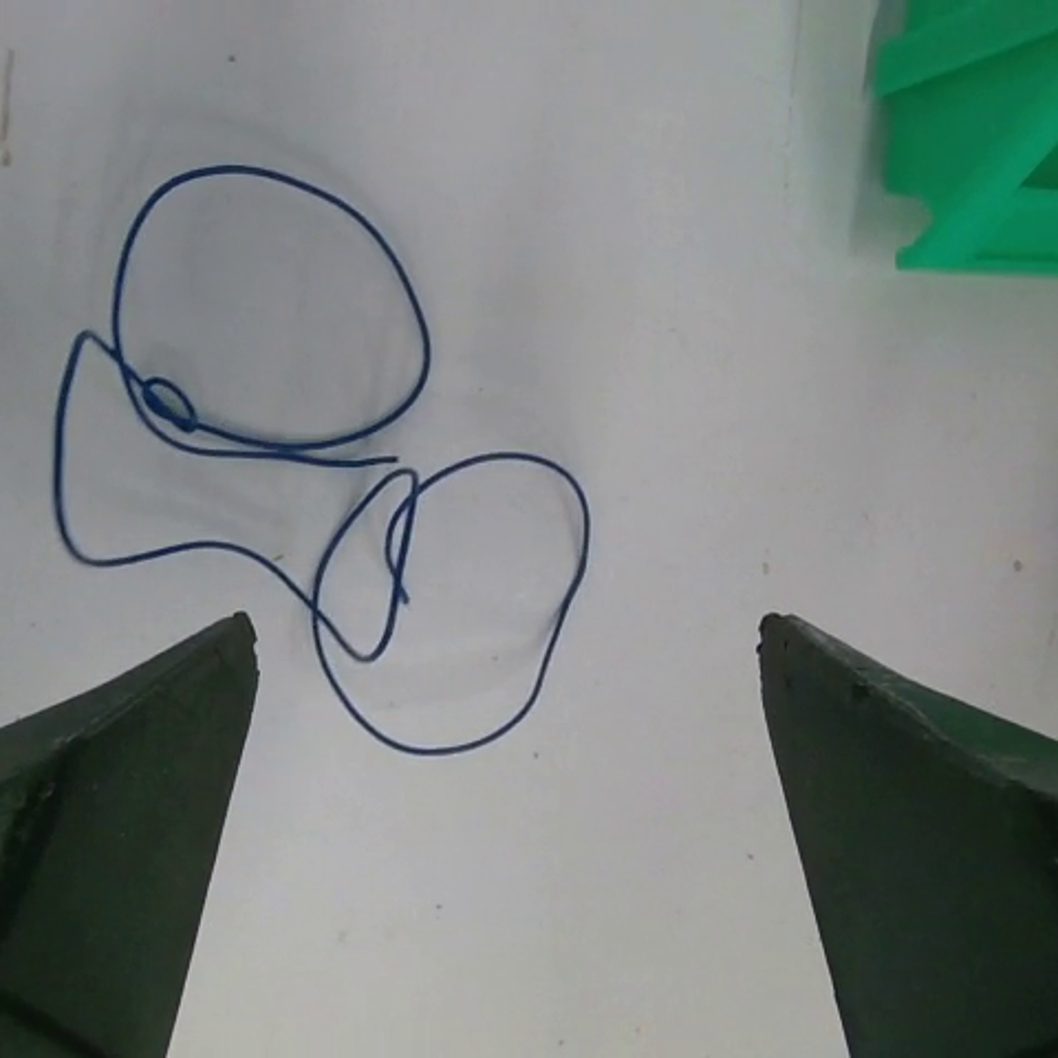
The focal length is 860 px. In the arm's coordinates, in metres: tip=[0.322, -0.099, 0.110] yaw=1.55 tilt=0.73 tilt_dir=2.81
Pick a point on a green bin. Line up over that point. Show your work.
Green bin: at (1052, 142)
Going straight down, the gripper lands at: (413, 533)
Offset right in the image ≈ 0.144 m
Offset up in the image ≈ 0.098 m
Image right, in the arm's axes = (cos(yaw), sin(yaw)) = (cos(1.55), sin(1.55)) = (0.021, 1.000)
Image up, in the arm's axes = (-sin(yaw), cos(yaw)) = (-1.000, 0.021)
Move = offset right × image right + offset up × image up = 0.144 × (0.021, 1.000) + 0.098 × (-1.000, 0.021) = (-0.095, 0.146) m
New position = tip + move = (0.322, -0.099) + (-0.095, 0.146) = (0.227, 0.047) m
Distance to move = √((-0.095)² + 0.146²) = 0.174 m
Already lined up (within 0.02 m)? 0.174 ≥ 0.02, so no
